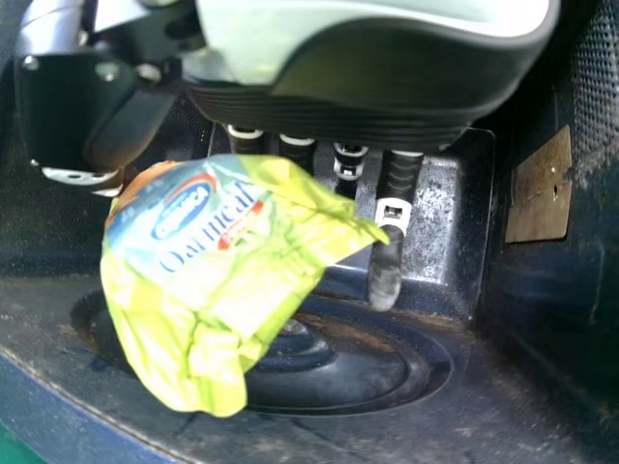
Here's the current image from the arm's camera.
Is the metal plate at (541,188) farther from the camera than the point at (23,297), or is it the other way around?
The metal plate at (541,188).
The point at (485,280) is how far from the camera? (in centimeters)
About 33.5 centimeters.
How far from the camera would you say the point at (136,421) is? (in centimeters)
About 8.2 centimeters.
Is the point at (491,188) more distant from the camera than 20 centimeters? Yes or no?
Yes.
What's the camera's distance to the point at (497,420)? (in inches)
About 4.5 inches.
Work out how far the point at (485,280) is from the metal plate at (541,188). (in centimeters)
About 16.4 centimeters.
